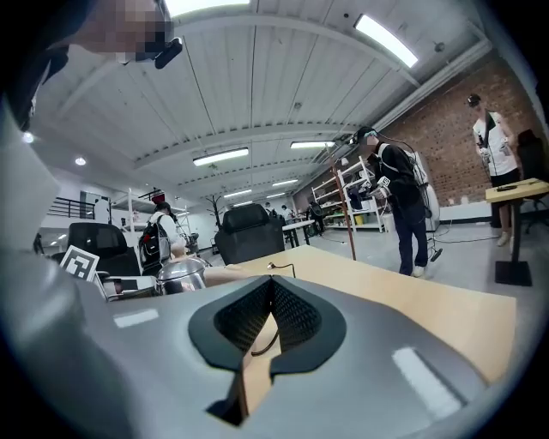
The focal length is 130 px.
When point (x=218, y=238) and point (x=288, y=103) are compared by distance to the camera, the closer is point (x=218, y=238).
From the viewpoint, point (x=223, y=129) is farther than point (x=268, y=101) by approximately 0.30 m.
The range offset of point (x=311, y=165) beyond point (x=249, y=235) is 2.79 m.
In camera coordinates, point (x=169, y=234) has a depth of 0.80 m.
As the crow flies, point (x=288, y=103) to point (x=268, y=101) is 0.28 m.
